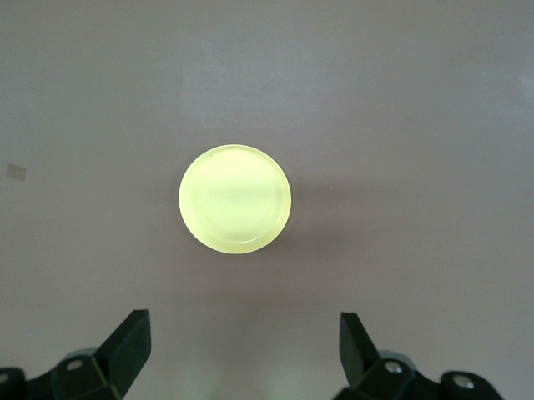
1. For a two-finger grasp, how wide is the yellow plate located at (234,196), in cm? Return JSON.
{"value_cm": 18.7}
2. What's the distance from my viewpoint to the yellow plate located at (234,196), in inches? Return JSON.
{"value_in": 21.7}
